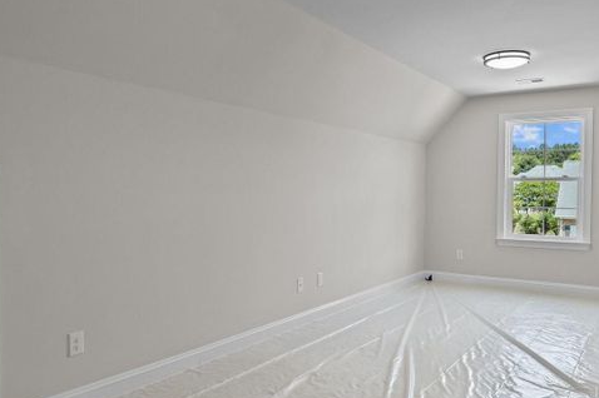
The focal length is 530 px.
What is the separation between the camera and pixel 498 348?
4239 mm

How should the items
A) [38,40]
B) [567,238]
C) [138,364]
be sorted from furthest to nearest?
[567,238]
[138,364]
[38,40]

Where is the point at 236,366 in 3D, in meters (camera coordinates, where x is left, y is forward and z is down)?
(0.46, 3.96, 1.25)

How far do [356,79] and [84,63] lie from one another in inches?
102

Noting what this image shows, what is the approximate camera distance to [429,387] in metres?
3.45

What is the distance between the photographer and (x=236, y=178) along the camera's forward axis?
4.39 meters

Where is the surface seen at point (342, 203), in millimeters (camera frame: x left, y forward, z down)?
(-497, 5764, 53)

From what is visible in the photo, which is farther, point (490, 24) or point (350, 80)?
point (350, 80)

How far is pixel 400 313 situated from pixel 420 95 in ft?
8.37

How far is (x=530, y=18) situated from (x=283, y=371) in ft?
10.5

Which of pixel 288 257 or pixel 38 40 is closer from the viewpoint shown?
pixel 38 40

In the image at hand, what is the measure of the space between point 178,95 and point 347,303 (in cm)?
304

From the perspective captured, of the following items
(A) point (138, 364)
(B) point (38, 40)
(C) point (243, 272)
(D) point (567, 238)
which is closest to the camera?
(B) point (38, 40)

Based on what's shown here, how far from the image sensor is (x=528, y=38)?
434 centimetres

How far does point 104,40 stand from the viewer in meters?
3.18

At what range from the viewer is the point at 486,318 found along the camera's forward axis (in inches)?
204

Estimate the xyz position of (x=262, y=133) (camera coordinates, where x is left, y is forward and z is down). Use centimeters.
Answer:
(30, 465, -57)

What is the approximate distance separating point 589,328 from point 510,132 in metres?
3.02

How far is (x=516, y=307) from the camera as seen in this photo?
223 inches

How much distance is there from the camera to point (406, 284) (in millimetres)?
7024

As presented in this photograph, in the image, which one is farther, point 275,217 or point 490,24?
point 275,217

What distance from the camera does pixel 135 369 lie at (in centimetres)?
360

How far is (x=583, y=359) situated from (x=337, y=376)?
1.93 m
